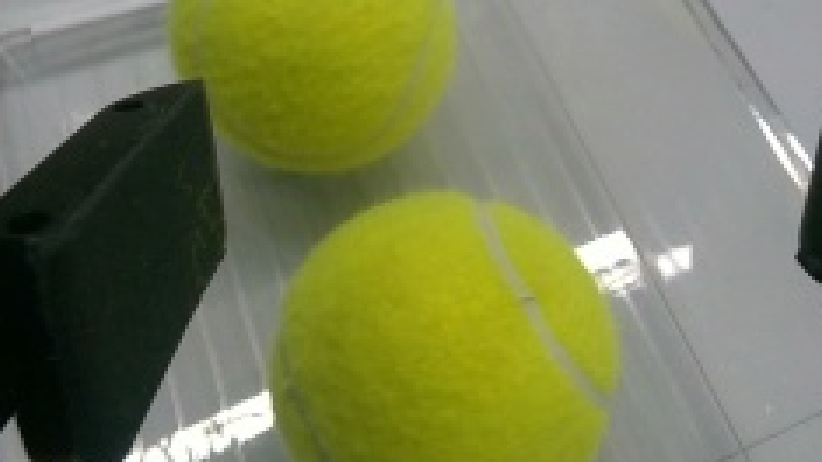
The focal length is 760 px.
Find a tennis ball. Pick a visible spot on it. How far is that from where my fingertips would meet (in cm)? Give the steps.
Where the fingertips would meet: at (498, 159), depth ≈ 10.8 cm
Tennis ball: at (445, 348), depth ≈ 12.3 cm
Ahead = object depth - fingertip depth = 12.3 - 10.8 = 1.5 cm
Right of the fingertips ≈ -0.8 cm
Down from the fingertips ≈ 3.0 cm
Distance = sqrt(ahead^2 + right^2 + down^2) = sqrt(1.5^2 + (-0.8)^2 + 3.0^2) = 3.4 cm
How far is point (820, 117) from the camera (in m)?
0.233
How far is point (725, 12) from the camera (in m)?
0.248
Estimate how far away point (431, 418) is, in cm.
12.2
